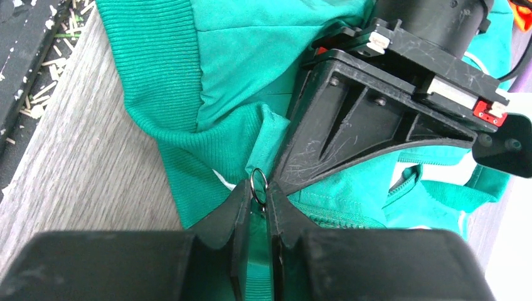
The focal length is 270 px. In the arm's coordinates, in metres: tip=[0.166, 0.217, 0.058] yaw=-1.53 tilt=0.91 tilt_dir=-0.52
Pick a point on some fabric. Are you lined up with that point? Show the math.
Fabric: pixel (206, 53)
Where the gripper would land if it went straight down: (220, 172)
Gap right in the image: about -0.023 m
Gap up in the image: about 0.070 m
Image right, in the arm's axes = (cos(yaw), sin(yaw)) = (cos(-1.53), sin(-1.53)) = (0.041, -0.999)
Image up, in the arm's axes = (-sin(yaw), cos(yaw)) = (0.999, 0.041)
Move = gap right * image right + gap up * image up = -0.023 * (0.041, -0.999) + 0.070 * (0.999, 0.041) = (0.069, 0.026) m
Target = tip + move = (0.166, 0.217) + (0.069, 0.026) = (0.235, 0.243) m
Length of the move = sqrt(0.069^2 + 0.026^2) = 0.074 m
Lined up (within 0.02 m)? 0.074 >= 0.02, so no
